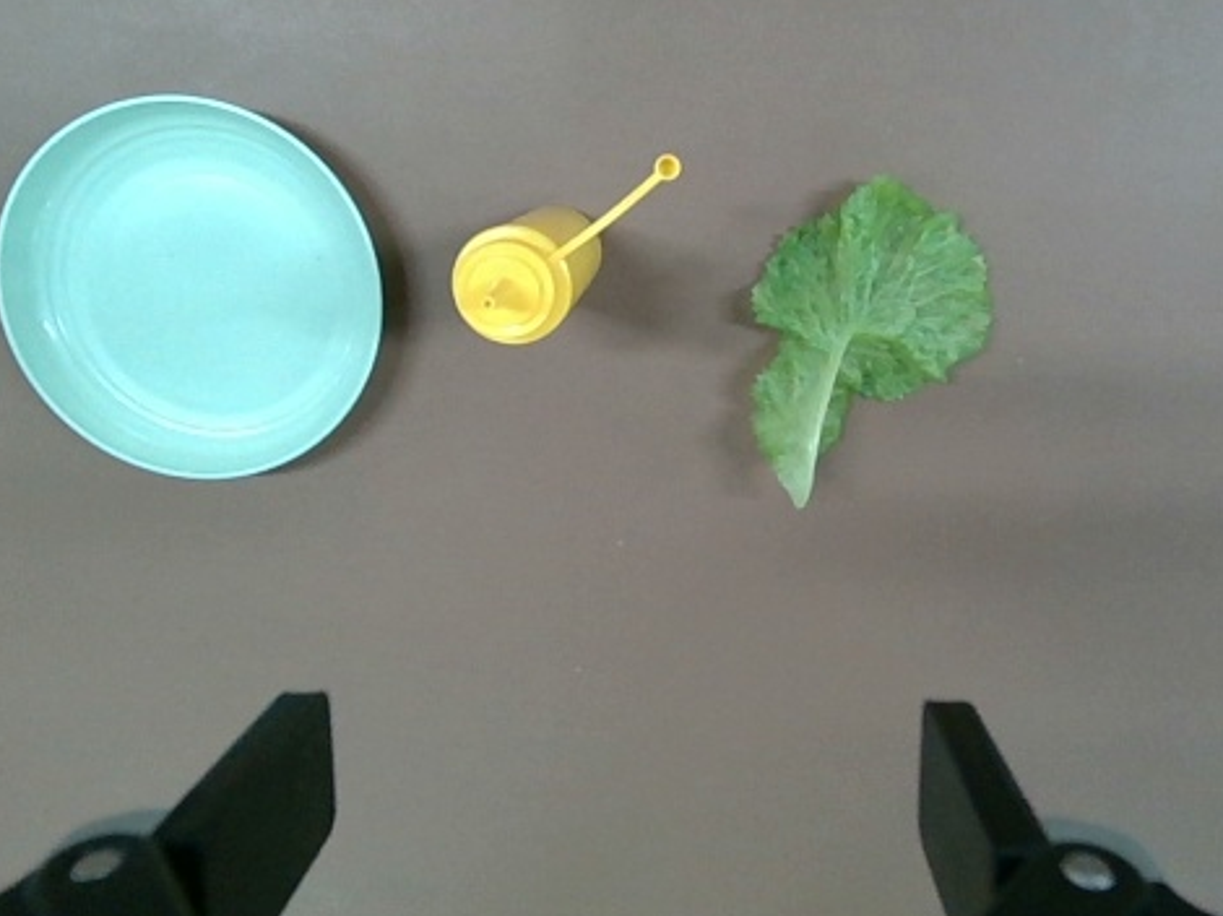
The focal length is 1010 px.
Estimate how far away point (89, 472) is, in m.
0.561
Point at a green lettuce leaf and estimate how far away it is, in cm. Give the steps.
Position in the image: (870, 292)
Opposite edges: (756, 404), (959, 225)
Size in the image = √((959 - 756)² + (404 - 225)²) = 271 px
Actual size ≈ 14.1 cm
Distance = focal length × actual size / size in the image = 1010 × 14.1 / 271 = 52.5 cm
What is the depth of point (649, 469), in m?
0.563
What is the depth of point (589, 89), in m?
0.520
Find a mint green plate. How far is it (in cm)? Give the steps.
Position in the image: (188, 287)
Opposite edges: (188, 97), (188, 477)
Size in the image = 477 - 97 = 380 px
Actual size ≈ 19.8 cm
Distance = focal length × actual size / size in the image = 1010 × 19.8 / 380 = 52.6 cm
